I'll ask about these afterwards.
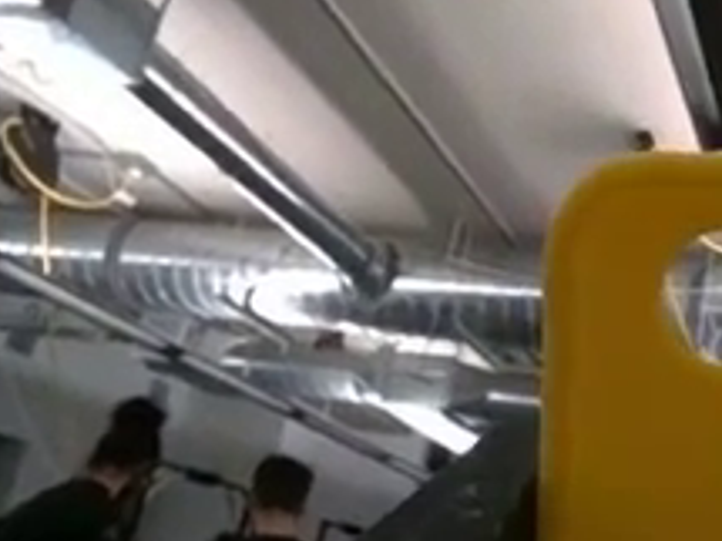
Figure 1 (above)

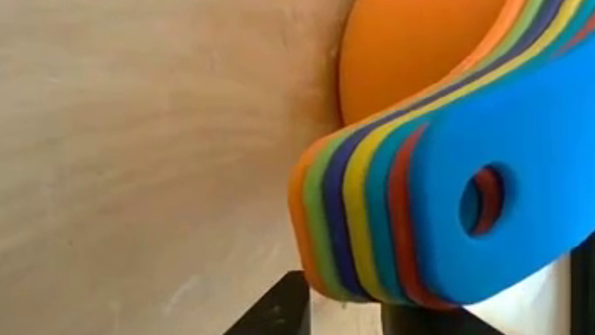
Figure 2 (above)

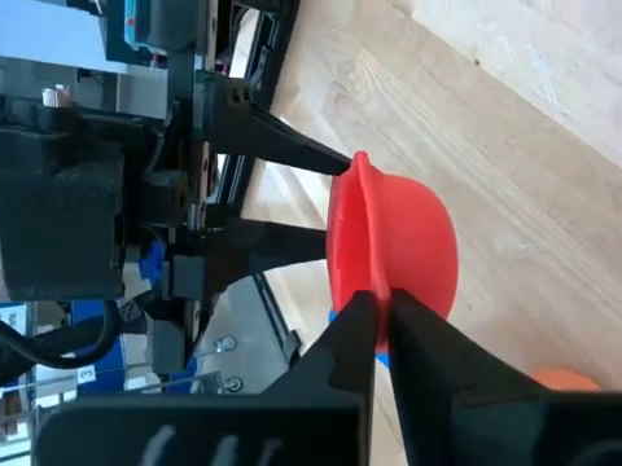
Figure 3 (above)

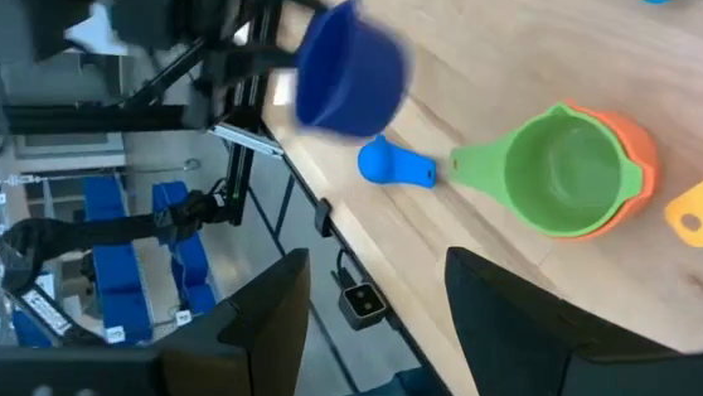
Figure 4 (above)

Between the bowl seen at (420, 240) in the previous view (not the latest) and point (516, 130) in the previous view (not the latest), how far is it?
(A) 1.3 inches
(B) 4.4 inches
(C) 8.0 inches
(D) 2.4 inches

(C)

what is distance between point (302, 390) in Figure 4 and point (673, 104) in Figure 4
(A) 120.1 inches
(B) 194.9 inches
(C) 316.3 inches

(A)

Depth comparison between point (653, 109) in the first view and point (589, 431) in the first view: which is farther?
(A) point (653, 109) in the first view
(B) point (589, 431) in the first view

(A)

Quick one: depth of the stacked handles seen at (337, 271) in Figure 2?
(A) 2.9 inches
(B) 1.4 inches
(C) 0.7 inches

(A)

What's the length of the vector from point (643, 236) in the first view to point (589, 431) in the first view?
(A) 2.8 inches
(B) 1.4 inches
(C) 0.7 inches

(C)

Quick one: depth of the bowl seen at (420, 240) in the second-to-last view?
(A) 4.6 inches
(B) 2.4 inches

(A)

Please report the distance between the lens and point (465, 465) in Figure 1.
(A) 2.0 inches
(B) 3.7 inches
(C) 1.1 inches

(B)

